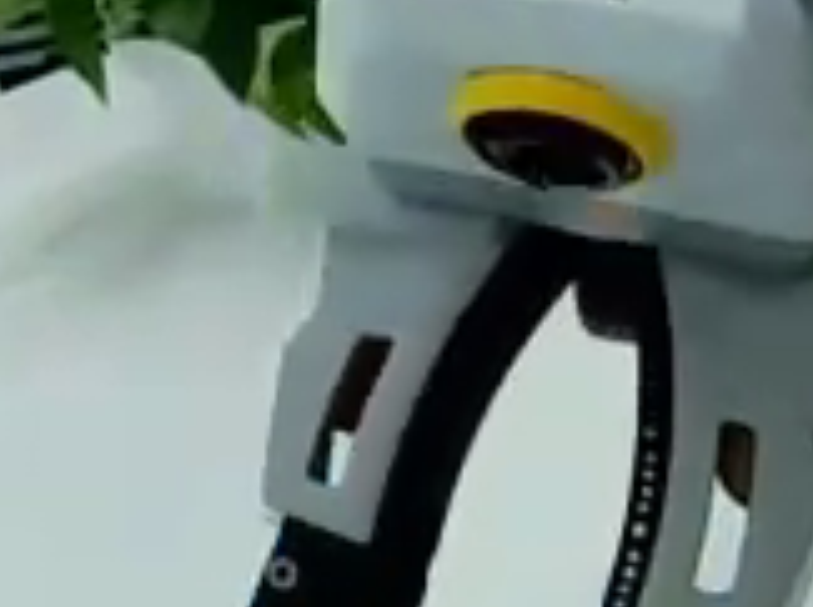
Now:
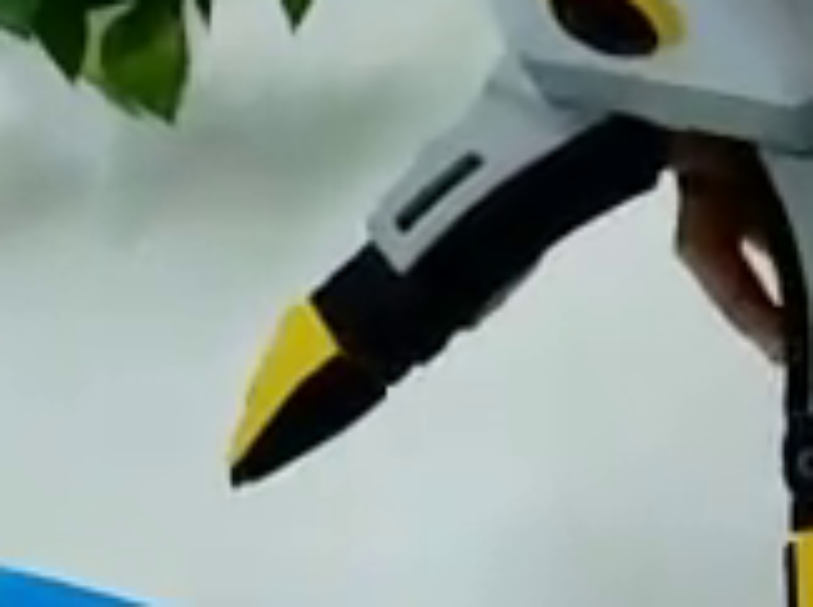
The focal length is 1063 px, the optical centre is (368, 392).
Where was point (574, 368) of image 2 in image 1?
hidden
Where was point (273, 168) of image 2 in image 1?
hidden
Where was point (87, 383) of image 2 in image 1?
hidden
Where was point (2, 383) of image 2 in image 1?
[190, 419]
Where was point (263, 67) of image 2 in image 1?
hidden
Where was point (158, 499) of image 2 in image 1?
hidden
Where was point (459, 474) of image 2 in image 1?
hidden
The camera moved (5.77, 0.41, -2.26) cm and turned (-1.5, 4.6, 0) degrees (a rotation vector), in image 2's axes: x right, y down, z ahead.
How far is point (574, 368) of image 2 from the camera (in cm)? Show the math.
Match in image 1: hidden, so can't triangulate
Depth by eye: about 47.3 cm
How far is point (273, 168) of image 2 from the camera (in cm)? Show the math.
Match in image 1: hidden, so can't triangulate
Depth by eye: about 73.0 cm
